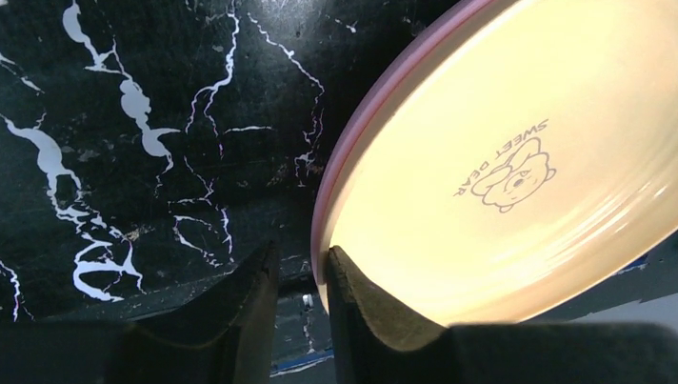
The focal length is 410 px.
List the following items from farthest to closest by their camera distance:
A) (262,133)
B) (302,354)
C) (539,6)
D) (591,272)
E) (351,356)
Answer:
(302,354), (591,272), (262,133), (539,6), (351,356)

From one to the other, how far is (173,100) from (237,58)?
0.081 ft

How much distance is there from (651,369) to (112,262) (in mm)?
175

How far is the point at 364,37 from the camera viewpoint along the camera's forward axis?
0.454 ft

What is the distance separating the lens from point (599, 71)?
16.0 centimetres

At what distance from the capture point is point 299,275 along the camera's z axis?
0.209 m

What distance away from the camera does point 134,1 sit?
0.110 metres

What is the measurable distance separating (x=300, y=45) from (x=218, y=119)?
0.121 feet

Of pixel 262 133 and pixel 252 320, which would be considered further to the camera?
pixel 262 133

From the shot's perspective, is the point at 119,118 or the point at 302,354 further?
the point at 302,354

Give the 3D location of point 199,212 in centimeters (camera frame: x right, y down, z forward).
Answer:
(-5.6, 0.8, 16.1)

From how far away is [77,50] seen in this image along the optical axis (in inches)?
4.40

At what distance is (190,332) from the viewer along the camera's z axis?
6.9 centimetres

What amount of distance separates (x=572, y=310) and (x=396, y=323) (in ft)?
1.021

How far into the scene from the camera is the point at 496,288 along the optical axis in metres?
0.233

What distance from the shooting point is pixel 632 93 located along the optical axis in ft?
0.571

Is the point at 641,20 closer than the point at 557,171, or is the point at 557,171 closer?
the point at 641,20

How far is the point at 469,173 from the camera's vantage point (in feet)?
0.569

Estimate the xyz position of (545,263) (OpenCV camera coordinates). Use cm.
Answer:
(11.3, 3.9, 23.3)

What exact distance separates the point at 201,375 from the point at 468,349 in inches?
1.30

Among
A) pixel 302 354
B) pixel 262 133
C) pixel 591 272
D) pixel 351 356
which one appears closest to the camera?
pixel 351 356

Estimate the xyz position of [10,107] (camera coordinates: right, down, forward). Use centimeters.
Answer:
(-9.8, -2.5, 11.5)

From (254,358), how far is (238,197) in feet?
0.258
